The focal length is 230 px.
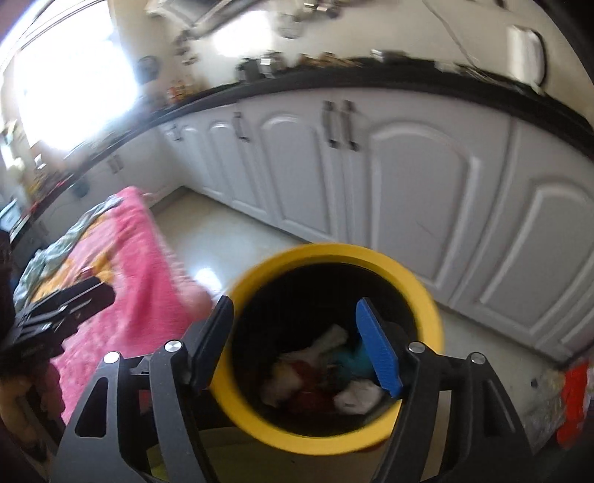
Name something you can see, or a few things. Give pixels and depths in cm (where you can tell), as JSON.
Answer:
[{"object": "yellow-rimmed bin", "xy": [426, 304], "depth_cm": 23.2}, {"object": "red bag", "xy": [573, 405]}, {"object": "pink blanket", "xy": [126, 268], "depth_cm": 31.7}]

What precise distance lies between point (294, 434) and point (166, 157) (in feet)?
6.47

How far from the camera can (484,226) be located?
0.38m

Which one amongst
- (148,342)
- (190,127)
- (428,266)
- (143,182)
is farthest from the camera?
(143,182)

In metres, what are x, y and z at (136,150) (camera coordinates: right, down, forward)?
(-1.237, -0.736, 1.353)

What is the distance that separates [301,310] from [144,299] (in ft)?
0.83

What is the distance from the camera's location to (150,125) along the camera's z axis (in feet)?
4.43

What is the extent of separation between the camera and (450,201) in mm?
418

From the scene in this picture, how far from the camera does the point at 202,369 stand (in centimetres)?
7.3

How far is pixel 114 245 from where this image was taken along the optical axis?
0.37 metres

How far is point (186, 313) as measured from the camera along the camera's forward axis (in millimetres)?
228

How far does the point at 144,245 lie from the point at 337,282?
345 millimetres

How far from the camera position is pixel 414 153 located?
1.359 feet

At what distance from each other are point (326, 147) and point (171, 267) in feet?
1.59

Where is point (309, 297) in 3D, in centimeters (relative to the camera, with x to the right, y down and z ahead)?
(2.3, 8.9, 37.3)

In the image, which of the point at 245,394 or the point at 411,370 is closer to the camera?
the point at 411,370

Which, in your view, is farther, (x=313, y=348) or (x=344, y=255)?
(x=313, y=348)

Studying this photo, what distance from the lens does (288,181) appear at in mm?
794
